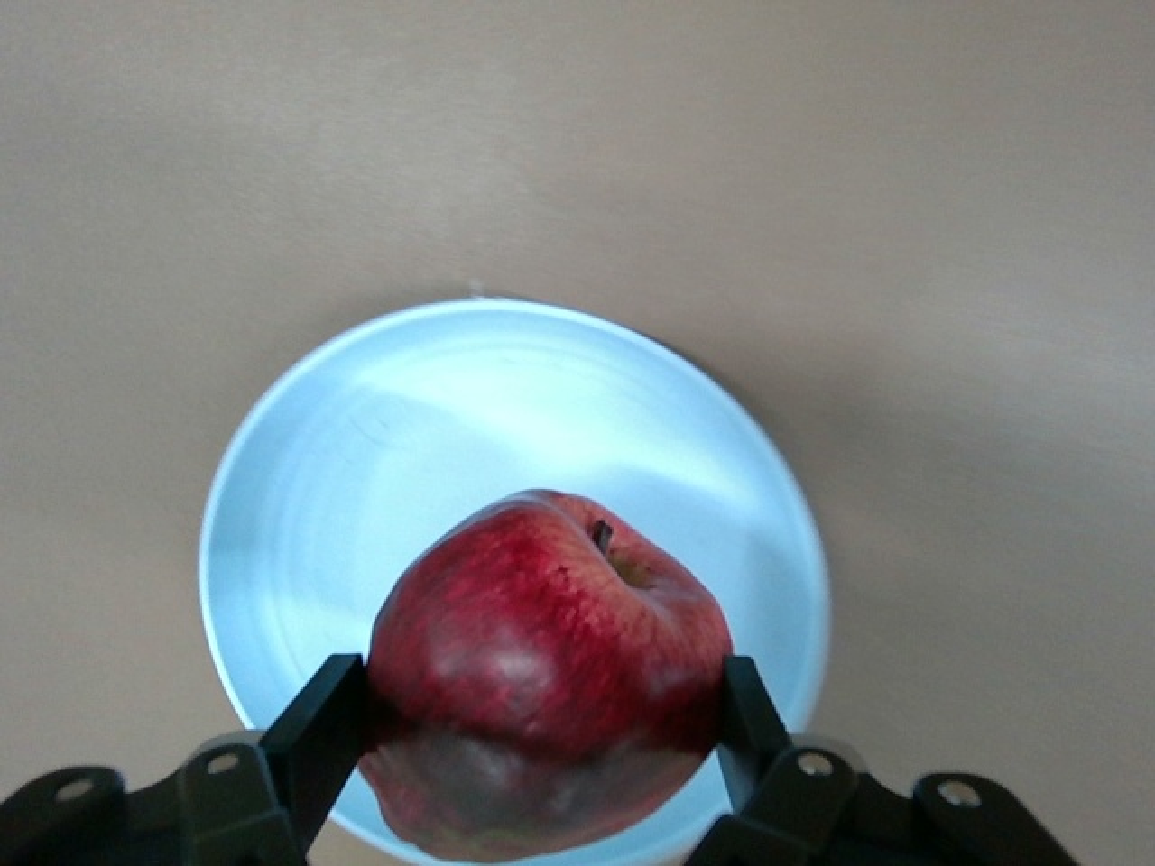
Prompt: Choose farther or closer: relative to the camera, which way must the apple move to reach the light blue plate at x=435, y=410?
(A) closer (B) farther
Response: (B)

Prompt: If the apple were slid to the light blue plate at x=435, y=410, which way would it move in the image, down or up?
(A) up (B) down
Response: (A)

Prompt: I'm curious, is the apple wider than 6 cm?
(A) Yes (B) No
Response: (A)

